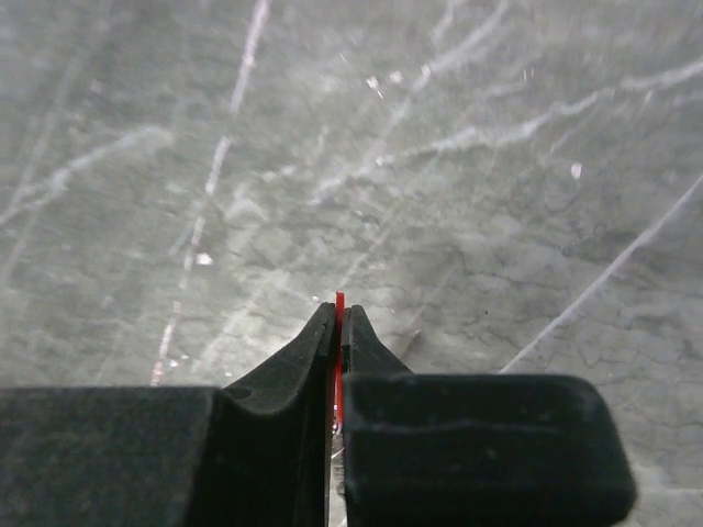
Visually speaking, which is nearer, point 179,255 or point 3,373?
point 179,255

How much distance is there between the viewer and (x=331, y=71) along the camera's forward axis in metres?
0.199

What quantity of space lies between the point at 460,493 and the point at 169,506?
20 mm

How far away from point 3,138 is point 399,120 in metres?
0.270

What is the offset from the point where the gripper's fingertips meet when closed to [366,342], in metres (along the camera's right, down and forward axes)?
(0.005, 0.003, -0.045)

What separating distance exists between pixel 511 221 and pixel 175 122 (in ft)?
0.591

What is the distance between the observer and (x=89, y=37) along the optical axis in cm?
25.3

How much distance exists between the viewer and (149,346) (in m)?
0.238

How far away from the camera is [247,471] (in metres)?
0.042

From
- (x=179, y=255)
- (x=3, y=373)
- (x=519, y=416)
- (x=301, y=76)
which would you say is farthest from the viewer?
(x=3, y=373)

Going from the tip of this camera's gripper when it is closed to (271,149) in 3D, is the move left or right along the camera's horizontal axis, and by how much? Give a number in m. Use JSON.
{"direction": "left", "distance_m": 0.040}

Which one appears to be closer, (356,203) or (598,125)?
(598,125)

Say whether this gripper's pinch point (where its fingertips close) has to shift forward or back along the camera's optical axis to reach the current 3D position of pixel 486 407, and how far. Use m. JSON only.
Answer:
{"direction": "back", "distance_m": 0.117}

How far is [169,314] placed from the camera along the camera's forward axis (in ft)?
0.765

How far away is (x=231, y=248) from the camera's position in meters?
0.219

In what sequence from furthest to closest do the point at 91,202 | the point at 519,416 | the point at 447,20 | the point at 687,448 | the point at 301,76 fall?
1. the point at 91,202
2. the point at 301,76
3. the point at 447,20
4. the point at 687,448
5. the point at 519,416

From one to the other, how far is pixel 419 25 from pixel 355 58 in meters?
0.031

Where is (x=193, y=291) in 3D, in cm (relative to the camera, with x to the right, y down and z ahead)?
(-8.8, 1.6, 22.7)

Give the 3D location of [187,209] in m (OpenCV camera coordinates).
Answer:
(-0.091, -0.027, 0.228)

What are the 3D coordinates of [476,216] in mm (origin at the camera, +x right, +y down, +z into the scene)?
(48, -18, 176)

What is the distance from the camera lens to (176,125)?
23.1cm

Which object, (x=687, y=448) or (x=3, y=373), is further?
(x=3, y=373)

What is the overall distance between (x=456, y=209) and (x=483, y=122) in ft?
0.120

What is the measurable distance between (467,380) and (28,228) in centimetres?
32.8

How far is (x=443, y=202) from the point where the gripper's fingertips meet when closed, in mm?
64

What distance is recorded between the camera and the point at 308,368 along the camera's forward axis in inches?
3.43

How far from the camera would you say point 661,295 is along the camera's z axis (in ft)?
0.504
